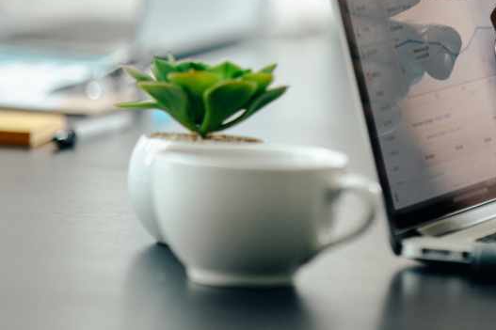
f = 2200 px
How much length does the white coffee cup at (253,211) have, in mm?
About 109 millimeters.
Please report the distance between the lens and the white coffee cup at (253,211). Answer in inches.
The depth is 42.1 inches.
